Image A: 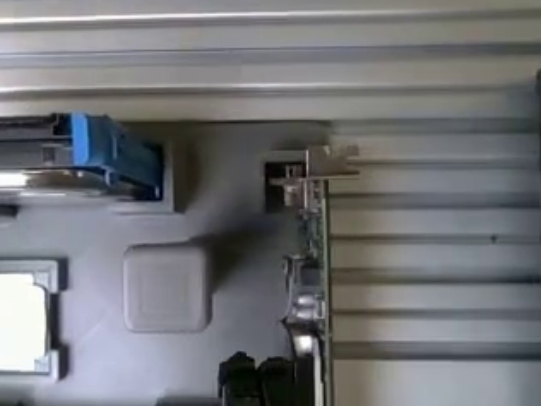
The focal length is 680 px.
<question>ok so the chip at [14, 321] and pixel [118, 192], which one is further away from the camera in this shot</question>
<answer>The more distant is the chip at [14, 321].</answer>
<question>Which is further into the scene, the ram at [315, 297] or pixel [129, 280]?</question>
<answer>Farther: the ram at [315, 297]</answer>
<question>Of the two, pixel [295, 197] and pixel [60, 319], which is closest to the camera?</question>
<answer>Pixel [295, 197], I think.</answer>
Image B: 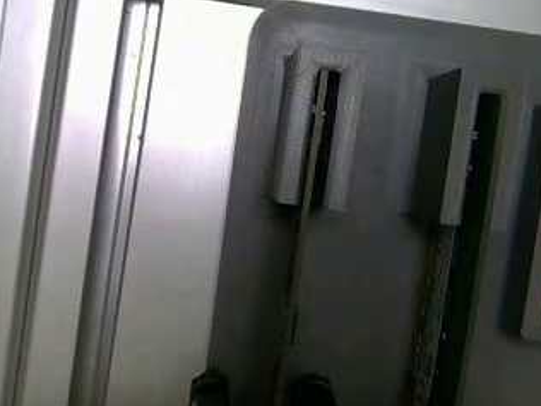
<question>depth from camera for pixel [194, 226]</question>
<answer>The camera is 17.3 centimeters from pixel [194, 226].</answer>
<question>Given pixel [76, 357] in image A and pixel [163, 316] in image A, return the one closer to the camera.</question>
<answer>Looks like pixel [163, 316] in image A.</answer>
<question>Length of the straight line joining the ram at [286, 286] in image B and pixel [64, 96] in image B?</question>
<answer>Best guess: 7.5 centimeters.</answer>
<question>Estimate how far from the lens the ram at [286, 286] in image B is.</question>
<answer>I'd say 17.1 centimeters.</answer>
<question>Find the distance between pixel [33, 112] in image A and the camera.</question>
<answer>Roughly 36.3 centimeters from the viewpoint.</answer>
